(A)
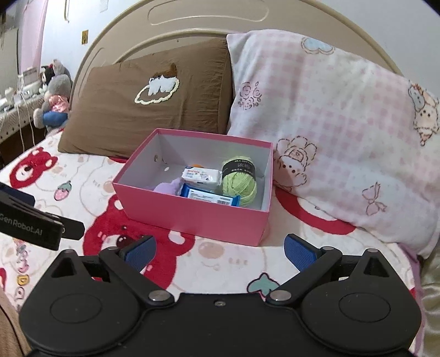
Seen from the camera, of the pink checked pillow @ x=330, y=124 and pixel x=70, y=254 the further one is the pink checked pillow @ x=330, y=124.
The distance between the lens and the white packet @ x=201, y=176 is 43 centimeters.
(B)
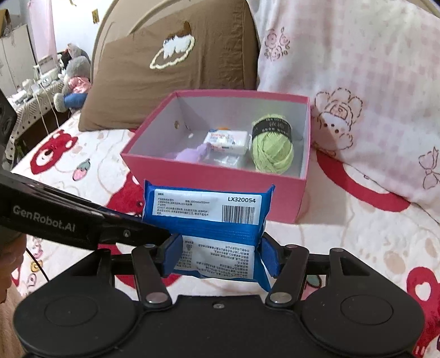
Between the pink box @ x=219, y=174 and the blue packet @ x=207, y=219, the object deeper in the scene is the pink box.
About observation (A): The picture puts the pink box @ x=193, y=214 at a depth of 34 centimeters.
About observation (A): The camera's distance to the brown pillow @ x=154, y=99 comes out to 50 centimeters.
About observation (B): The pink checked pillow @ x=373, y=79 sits 25 centimeters from the camera.
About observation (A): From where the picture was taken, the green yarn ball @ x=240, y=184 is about 40 centimeters away.
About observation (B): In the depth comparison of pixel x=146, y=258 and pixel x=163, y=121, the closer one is pixel x=146, y=258.
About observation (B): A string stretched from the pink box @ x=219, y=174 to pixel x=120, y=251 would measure 20 centimeters.
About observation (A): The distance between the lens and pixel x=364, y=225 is 37 centimeters.
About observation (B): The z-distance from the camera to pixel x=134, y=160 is 31 centimeters.
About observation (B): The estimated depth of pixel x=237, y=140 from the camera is 36 centimeters.
